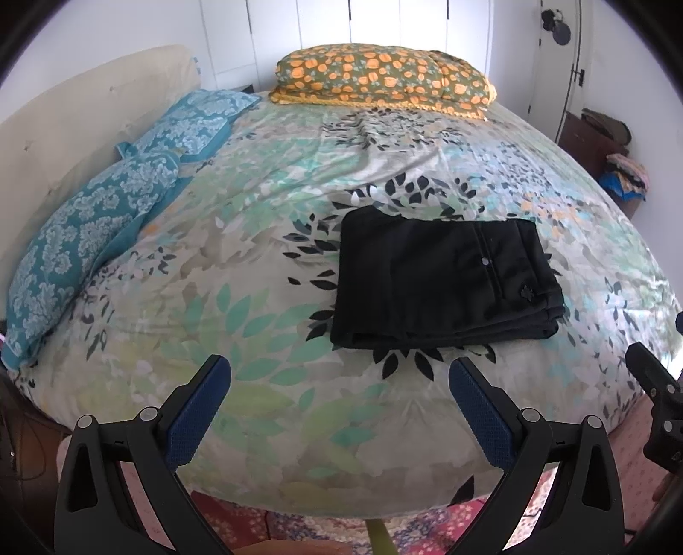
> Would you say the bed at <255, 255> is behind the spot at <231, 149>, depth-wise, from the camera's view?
No
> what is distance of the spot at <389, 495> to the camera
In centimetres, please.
19.6
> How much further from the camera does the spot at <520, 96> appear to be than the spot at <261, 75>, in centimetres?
25.7
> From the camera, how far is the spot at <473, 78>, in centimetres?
71.7
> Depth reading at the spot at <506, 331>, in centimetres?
27.6
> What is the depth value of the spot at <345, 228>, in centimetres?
41.4
